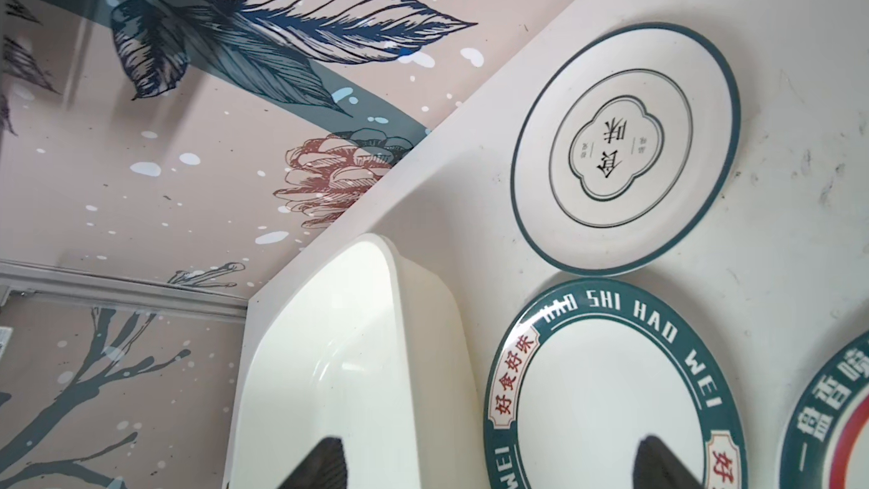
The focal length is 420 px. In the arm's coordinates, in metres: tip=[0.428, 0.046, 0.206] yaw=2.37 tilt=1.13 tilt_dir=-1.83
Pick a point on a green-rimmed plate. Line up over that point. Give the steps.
Green-rimmed plate: at (602, 375)
Where the gripper would land: (739, 439)
Offset right in the image ≈ -0.079 m
Offset up in the image ≈ 0.035 m
Image right, in the arm's axes = (cos(yaw), sin(yaw)) = (cos(2.37), sin(2.37)) = (-0.717, 0.697)
Image up, in the arm's axes = (-sin(yaw), cos(yaw)) = (-0.697, -0.717)
Move = offset right × image right + offset up × image up = -0.079 × (-0.717, 0.697) + 0.035 × (-0.697, -0.717) = (0.032, -0.080) m
Goal = tip + move = (0.428, 0.046) + (0.032, -0.080) = (0.460, -0.034) m
Length of the move = √(0.032² + (-0.080)²) = 0.086 m
Lined up before moving (within 0.02 m)? 0.086 ≥ 0.02, so no
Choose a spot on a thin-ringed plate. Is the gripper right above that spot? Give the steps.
Thin-ringed plate: at (627, 141)
Where the gripper would land: (739, 439)
Offset right in the image ≈ -0.037 m
Offset up in the image ≈ 0.189 m
Image right, in the arm's axes = (cos(yaw), sin(yaw)) = (cos(2.37), sin(2.37)) = (-0.717, 0.697)
Image up, in the arm's axes = (-sin(yaw), cos(yaw)) = (-0.697, -0.717)
Move = offset right × image right + offset up × image up = -0.037 × (-0.717, 0.697) + 0.189 × (-0.697, -0.717) = (-0.105, -0.161) m
Goal = tip + move = (0.428, 0.046) + (-0.105, -0.161) = (0.323, -0.115) m
Length of the move = √((-0.105)² + (-0.161)²) = 0.192 m
Lined up (within 0.02 m)? 0.192 ≥ 0.02, so no
